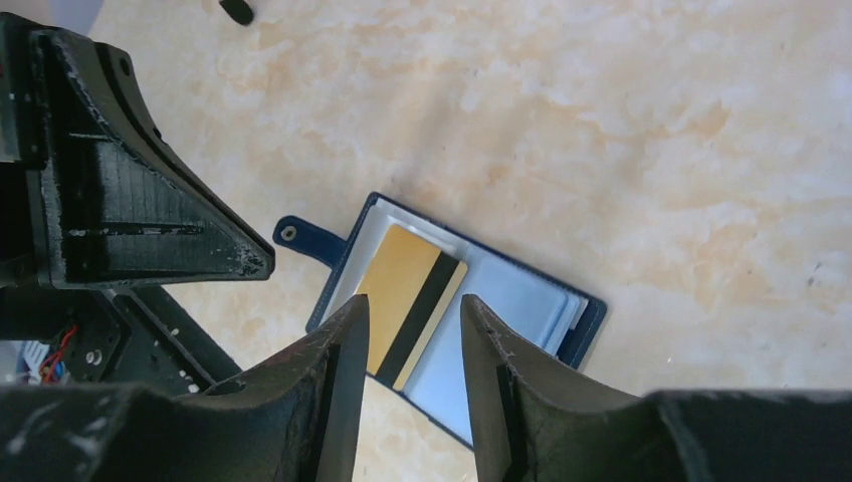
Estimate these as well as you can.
How far is the gold credit card at (412, 276) in front of your fingers, counting only the direction they point? In m, please.
Answer:
0.071 m
